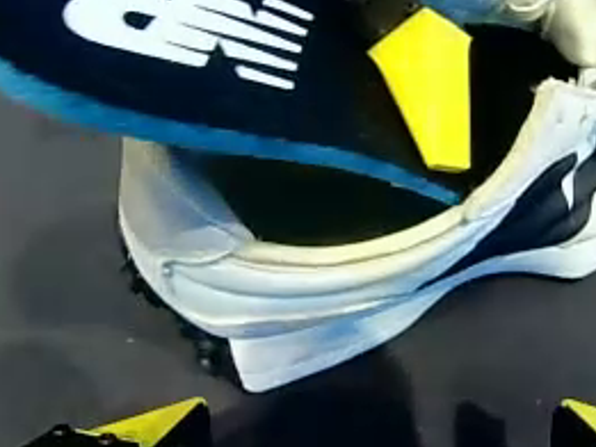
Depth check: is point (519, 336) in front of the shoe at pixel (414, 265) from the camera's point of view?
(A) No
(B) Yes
(A)

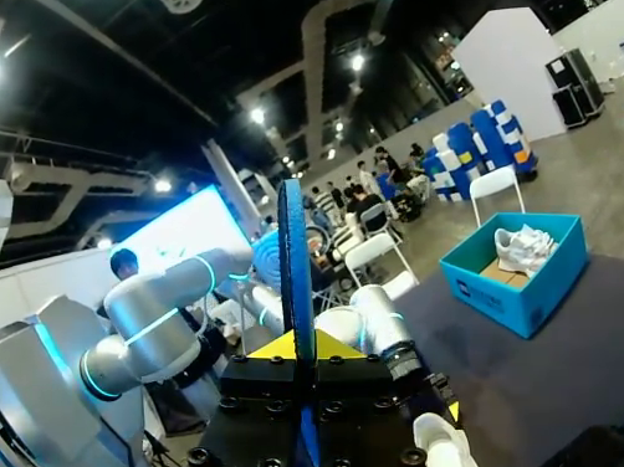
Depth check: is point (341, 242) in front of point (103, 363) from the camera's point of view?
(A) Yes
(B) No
(B)

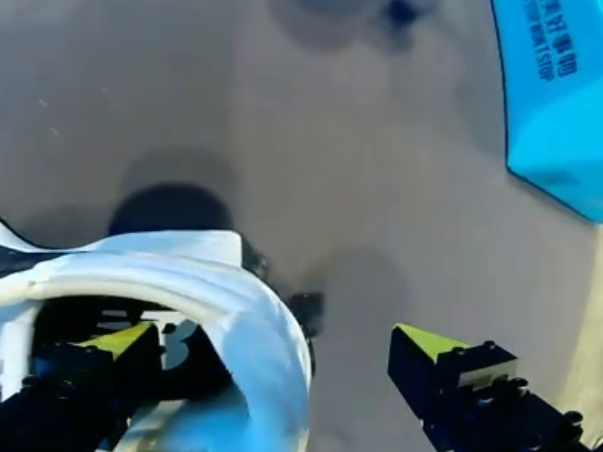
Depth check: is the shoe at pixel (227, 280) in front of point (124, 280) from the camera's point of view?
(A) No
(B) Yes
(A)

